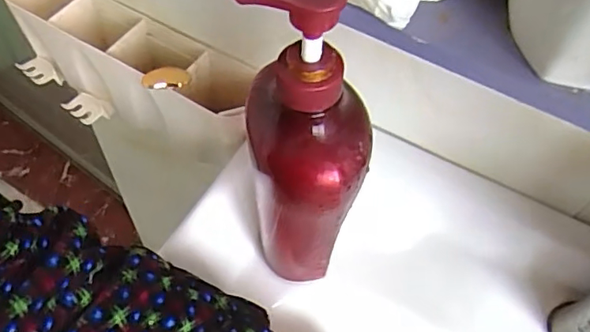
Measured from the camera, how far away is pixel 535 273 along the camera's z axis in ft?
1.46

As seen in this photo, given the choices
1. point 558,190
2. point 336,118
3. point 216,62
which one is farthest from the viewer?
point 216,62

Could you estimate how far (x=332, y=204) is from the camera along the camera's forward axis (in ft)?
1.05

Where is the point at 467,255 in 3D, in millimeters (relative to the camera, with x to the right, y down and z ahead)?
(142, 74, 462)

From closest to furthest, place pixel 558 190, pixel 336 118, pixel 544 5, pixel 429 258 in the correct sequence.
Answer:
1. pixel 544 5
2. pixel 336 118
3. pixel 558 190
4. pixel 429 258

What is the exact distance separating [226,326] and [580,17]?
25.7 cm

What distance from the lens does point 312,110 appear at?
278 millimetres

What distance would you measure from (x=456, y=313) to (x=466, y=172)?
0.12 m

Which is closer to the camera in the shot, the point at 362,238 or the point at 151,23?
the point at 362,238

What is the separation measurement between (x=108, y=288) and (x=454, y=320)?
28.8 centimetres

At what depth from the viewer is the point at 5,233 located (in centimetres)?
27.7

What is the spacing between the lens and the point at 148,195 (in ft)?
2.91

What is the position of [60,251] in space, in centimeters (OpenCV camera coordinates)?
(-13.5, 4.9, 30.3)

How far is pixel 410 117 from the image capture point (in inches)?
17.61

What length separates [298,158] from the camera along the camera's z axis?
0.966 feet

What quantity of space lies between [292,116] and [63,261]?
6.03 inches

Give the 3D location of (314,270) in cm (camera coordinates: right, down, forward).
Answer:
(1.5, 8.4, 43.9)

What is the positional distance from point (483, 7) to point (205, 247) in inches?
10.91

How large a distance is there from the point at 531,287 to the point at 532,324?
0.03 metres

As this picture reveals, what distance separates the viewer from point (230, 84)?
52.8 centimetres

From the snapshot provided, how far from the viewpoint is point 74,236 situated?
0.32 m

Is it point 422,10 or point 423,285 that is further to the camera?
point 423,285

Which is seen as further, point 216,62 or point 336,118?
point 216,62
